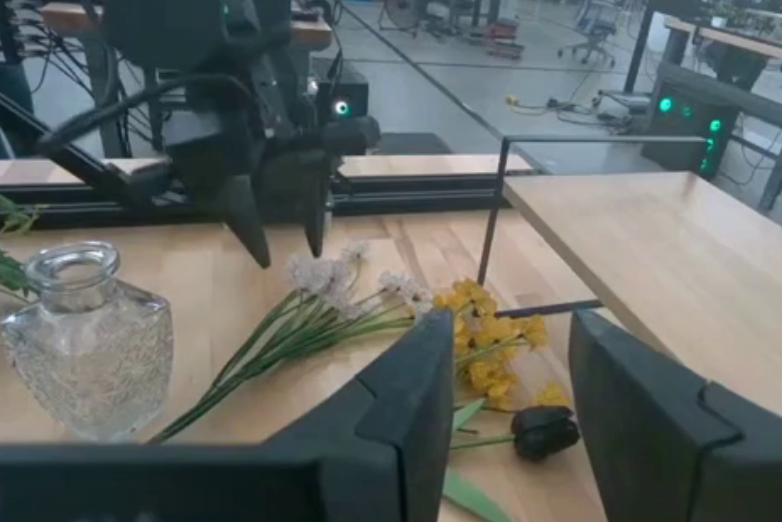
Operator: how far ahead along the gripper direction is the white flowers at pixel (331, 277)
[centimeters] A rough figure will do. Tell me briefly.
Robot: It's 36 centimeters.
Operator: Is the white flowers at pixel (331, 277) positioned to the left or right of the gripper in this frame? Tell me briefly.
Robot: For the white flowers at pixel (331, 277), it's left.
